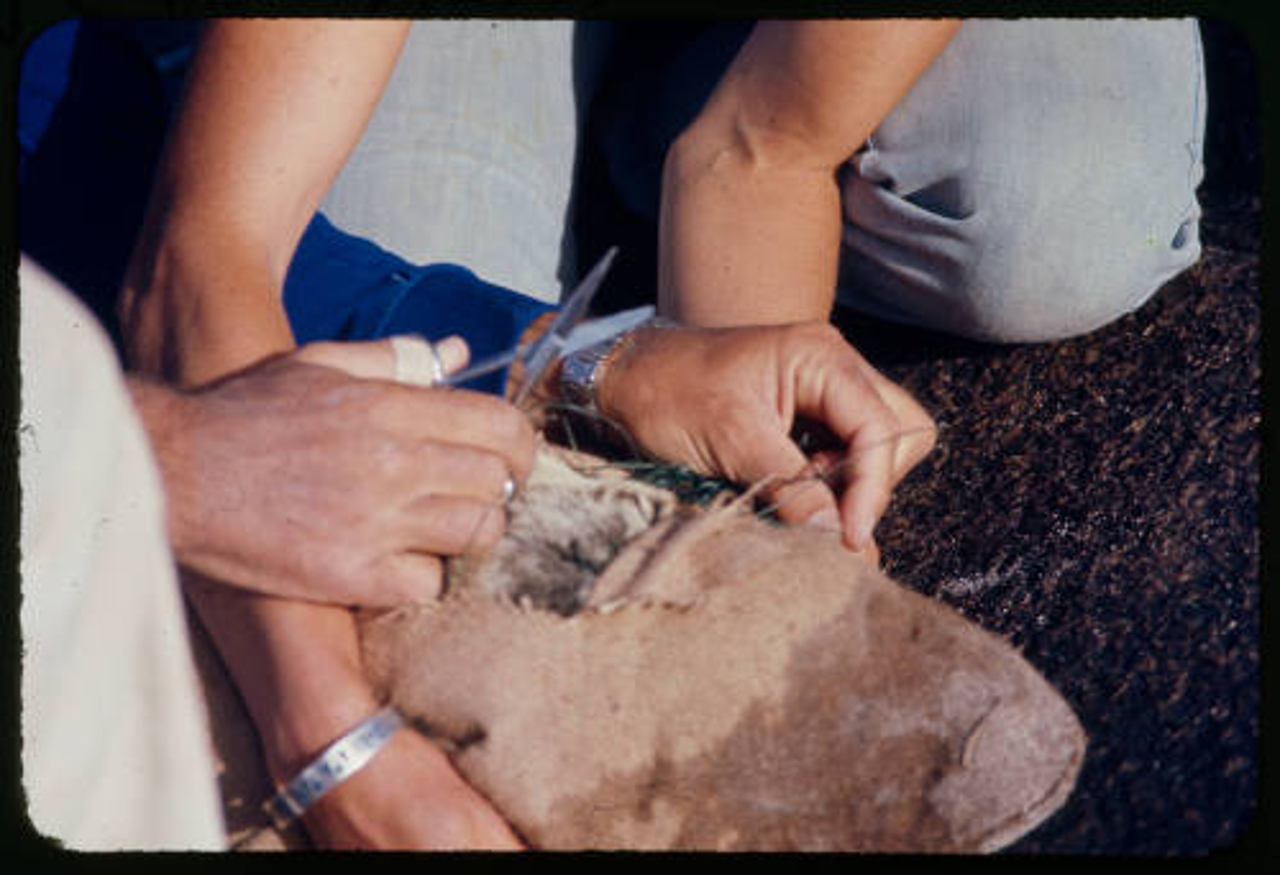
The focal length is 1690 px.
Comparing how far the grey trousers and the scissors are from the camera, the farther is the grey trousers.
